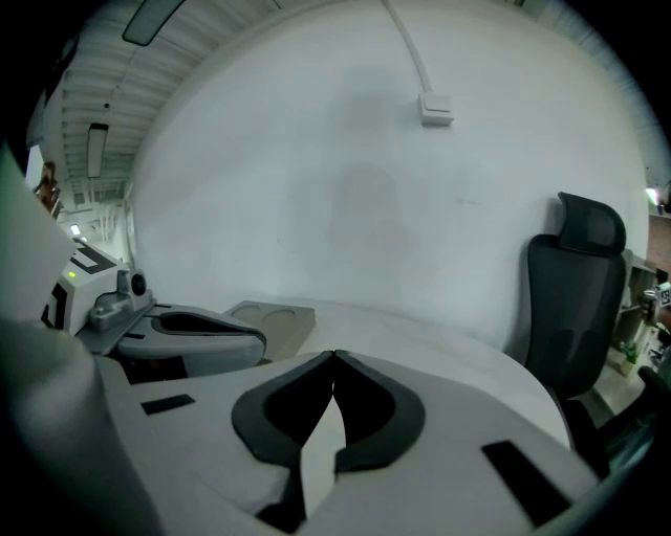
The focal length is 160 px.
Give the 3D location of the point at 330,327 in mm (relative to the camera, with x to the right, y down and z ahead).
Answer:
(-11, 151, 389)

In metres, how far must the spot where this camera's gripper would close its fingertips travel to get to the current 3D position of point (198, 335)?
0.090

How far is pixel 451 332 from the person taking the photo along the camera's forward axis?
327mm

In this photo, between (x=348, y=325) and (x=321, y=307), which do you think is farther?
(x=321, y=307)

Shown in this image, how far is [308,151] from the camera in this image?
434 mm

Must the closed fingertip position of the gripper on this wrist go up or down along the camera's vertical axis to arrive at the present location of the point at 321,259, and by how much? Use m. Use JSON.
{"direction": "up", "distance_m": 0.083}

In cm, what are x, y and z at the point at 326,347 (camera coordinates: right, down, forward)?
(-1.9, 16.9, 31.8)

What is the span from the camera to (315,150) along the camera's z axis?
0.428m

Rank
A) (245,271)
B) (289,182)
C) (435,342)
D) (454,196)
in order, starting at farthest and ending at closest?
(245,271), (289,182), (454,196), (435,342)

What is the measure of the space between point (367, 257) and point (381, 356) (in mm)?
276

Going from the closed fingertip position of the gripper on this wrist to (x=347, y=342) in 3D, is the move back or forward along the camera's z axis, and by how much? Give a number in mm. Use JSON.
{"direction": "forward", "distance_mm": 225}

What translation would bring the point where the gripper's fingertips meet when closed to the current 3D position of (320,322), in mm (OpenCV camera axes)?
(-33, 94, 302)

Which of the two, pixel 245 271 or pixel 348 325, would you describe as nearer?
pixel 348 325

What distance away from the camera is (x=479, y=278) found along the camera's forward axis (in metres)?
0.381

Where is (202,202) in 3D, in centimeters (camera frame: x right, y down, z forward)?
(-66.1, -33.0, 61.8)

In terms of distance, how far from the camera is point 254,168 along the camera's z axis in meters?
0.499

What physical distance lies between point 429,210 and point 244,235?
65.0 centimetres

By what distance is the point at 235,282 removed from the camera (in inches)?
25.52

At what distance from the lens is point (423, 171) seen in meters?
0.363

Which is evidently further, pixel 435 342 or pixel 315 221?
pixel 315 221

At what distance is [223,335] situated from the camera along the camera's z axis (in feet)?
0.318

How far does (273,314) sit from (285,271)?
8.44 inches

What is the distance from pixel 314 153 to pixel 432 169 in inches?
14.01

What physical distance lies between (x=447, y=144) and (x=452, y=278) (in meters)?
0.392

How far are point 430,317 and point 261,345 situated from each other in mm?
507

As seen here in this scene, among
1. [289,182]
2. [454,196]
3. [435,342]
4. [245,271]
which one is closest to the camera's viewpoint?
[435,342]

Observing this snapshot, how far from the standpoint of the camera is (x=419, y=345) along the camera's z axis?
0.301 m
